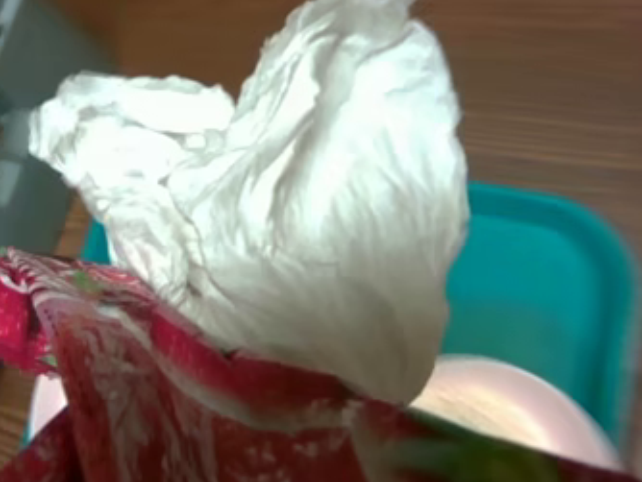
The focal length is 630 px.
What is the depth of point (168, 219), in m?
0.133
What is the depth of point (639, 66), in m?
0.343
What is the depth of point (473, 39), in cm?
37.2
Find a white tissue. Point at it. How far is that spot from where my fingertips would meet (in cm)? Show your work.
Where the fingertips would meet: at (243, 479), depth: about 9.5 cm
White tissue: at (277, 202), depth: about 12.5 cm
Ahead = object depth - fingertip depth = 12.5 - 9.5 = 3.0 cm
Right of the fingertips: about 0.7 cm
Down from the fingertips: about -4.4 cm
Straight-line distance = sqrt(ahead^2 + right^2 + down^2) = sqrt(3.0^2 + 0.7^2 + (-4.4)^2) = 5.4 cm
